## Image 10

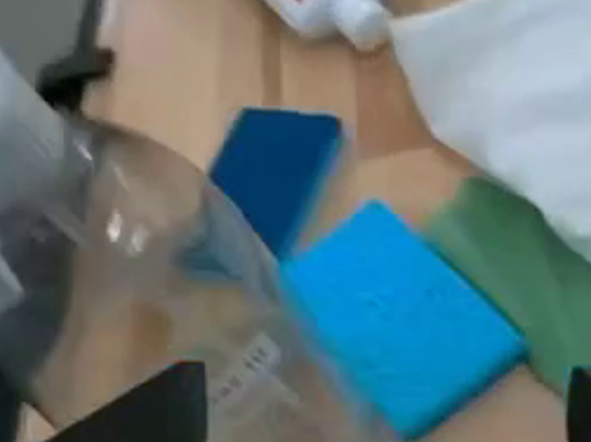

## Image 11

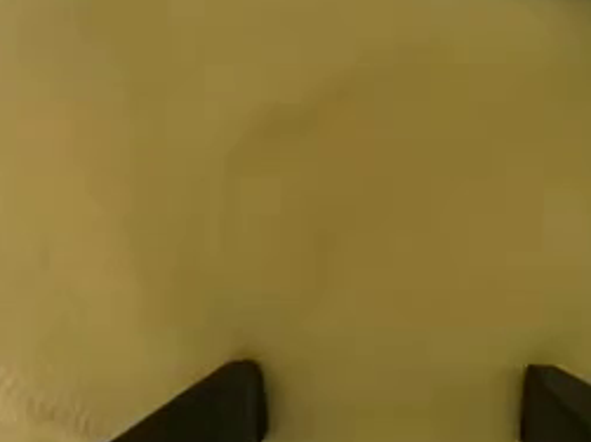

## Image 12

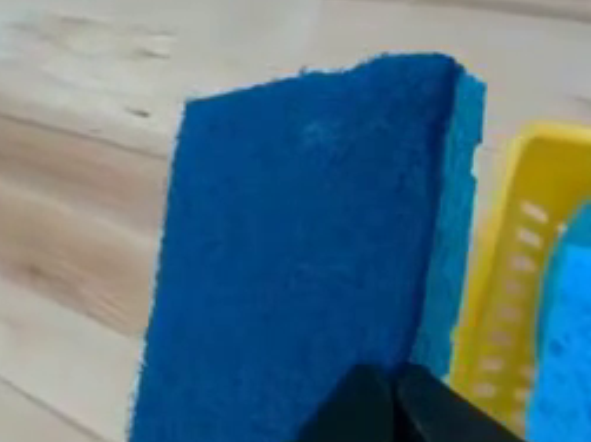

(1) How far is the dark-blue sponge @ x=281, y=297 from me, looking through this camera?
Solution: 12.3 cm
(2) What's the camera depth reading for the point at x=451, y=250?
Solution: 11.5 cm
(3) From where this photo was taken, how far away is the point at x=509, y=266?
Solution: 19.7 cm
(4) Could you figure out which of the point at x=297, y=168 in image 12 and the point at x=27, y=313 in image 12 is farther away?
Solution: the point at x=27, y=313 in image 12
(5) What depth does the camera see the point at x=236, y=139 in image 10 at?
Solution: 42.6 cm
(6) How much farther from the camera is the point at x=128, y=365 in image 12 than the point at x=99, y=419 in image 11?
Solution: 22.7 cm
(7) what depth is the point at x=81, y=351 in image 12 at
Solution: 34.1 cm
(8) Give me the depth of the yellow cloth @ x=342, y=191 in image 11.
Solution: 9.5 cm
